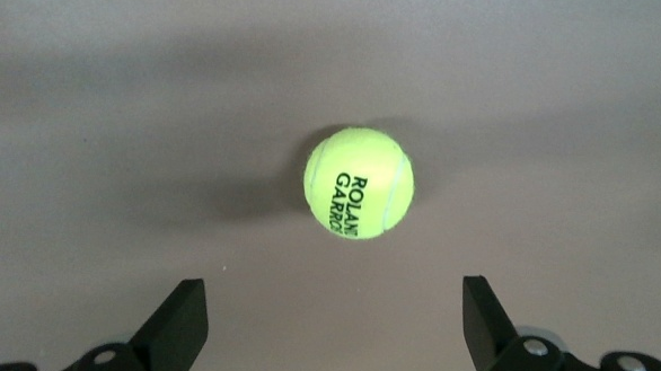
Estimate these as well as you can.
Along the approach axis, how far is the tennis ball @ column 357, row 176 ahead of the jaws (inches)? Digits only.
3.4
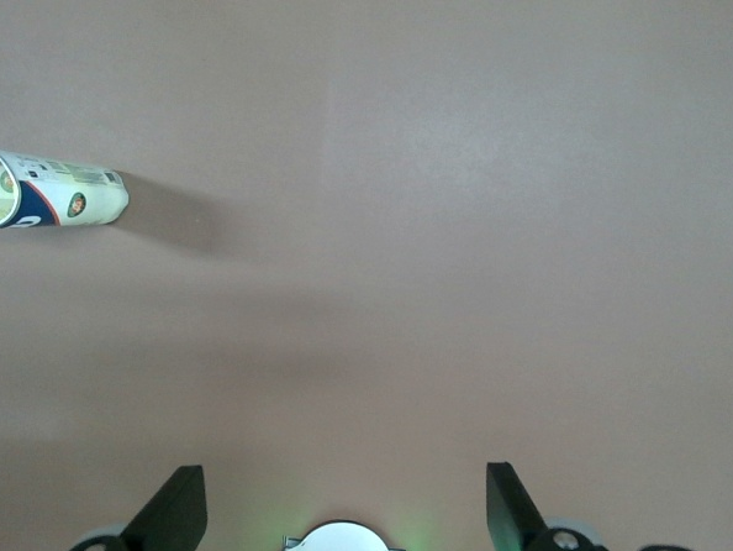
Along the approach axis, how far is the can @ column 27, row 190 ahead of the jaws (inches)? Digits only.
11.6
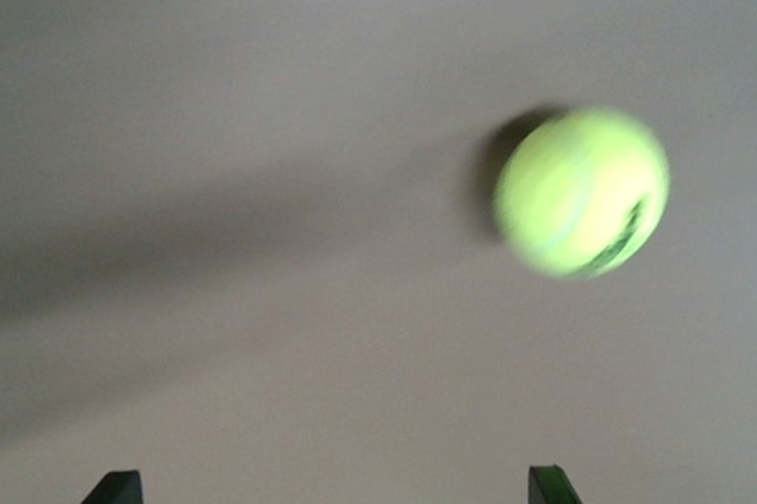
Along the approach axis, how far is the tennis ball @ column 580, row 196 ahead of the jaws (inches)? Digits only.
4.0
